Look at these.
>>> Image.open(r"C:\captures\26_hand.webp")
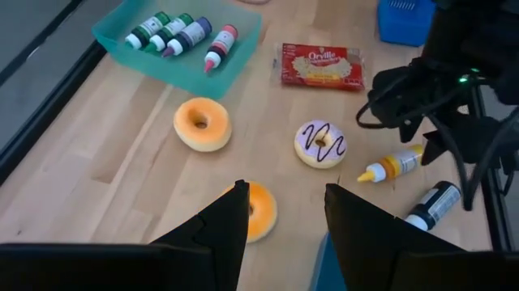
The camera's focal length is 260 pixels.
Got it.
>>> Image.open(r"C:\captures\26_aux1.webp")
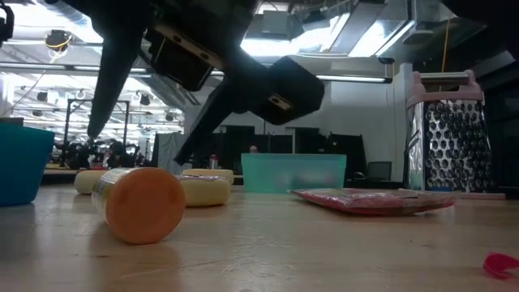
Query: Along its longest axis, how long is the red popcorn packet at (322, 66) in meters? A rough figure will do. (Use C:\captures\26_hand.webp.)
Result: Around 0.17 meters, longest side.
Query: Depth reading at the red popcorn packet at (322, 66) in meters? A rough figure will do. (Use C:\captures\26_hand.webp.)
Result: It's 0.51 meters away.
